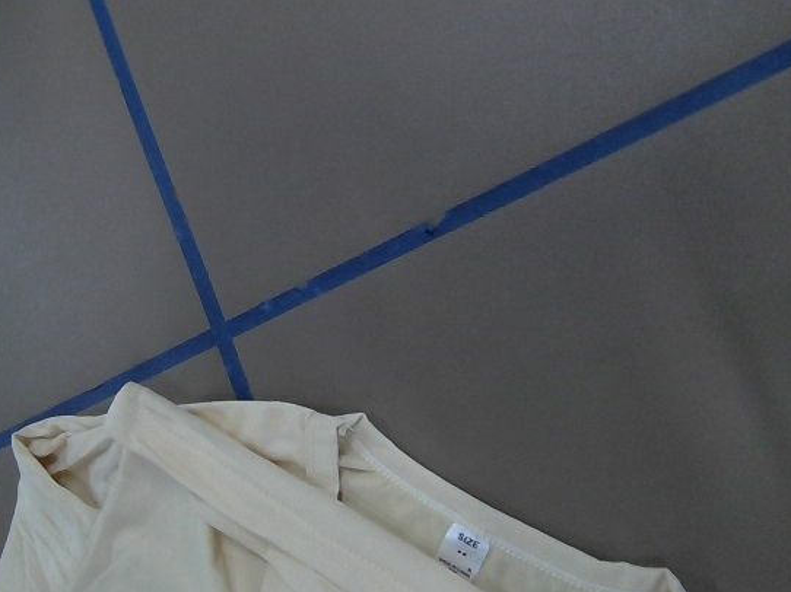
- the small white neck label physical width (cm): 2.1
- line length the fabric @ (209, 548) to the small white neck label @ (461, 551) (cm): 13.9
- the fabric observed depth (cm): 36.8
